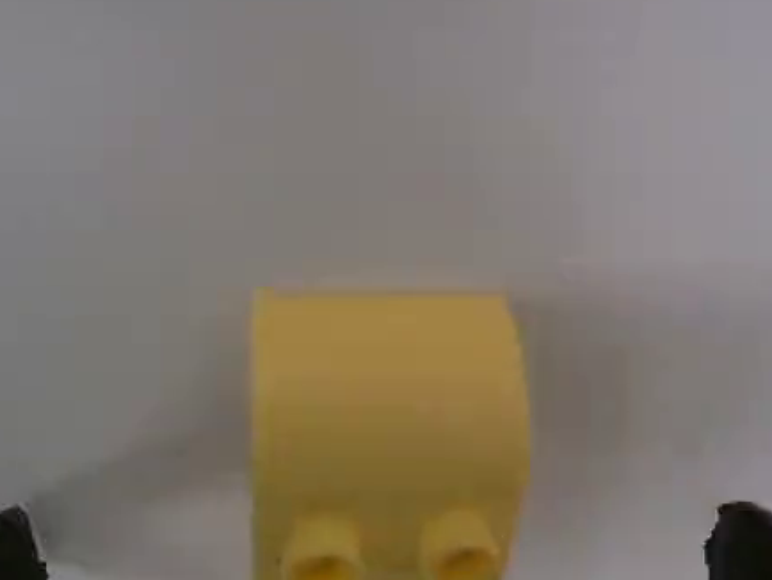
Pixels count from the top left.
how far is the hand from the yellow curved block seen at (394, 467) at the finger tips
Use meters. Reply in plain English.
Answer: Measured at the fingertips, my distance to the yellow curved block seen at (394, 467) is 0.024 meters.
